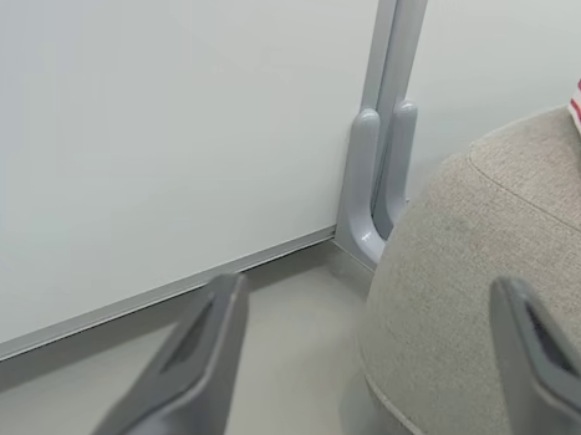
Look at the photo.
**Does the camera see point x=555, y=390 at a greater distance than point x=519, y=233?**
no

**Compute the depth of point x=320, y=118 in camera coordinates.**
Around 68.2 centimetres.

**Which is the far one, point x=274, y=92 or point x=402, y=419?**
Point x=274, y=92 lies farther out.

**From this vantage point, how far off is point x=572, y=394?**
The depth is 7.6 centimetres.

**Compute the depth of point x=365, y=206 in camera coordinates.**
About 77.5 centimetres from the camera.

